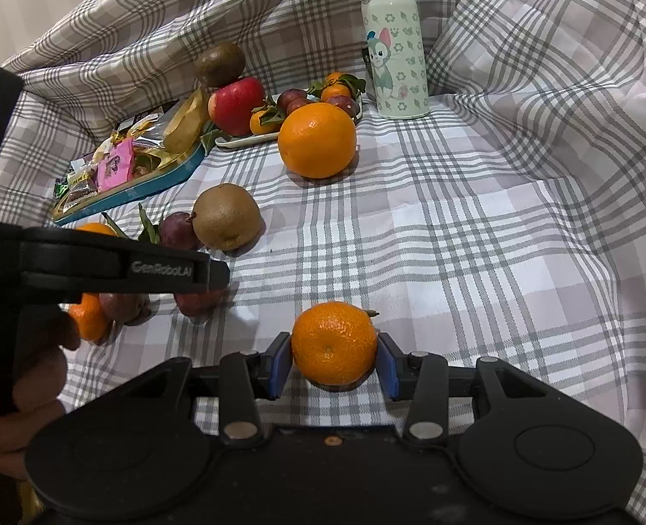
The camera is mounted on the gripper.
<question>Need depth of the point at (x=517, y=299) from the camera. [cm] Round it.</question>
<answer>17 cm</answer>
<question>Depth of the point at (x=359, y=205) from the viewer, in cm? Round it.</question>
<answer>25 cm</answer>
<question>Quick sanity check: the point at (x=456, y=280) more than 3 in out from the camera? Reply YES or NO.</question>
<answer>YES</answer>
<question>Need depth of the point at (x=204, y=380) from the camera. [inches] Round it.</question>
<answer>3 in</answer>
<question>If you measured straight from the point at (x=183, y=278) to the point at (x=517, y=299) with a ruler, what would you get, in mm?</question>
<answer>183 mm</answer>
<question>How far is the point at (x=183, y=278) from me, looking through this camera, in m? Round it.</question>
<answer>0.12 m</answer>
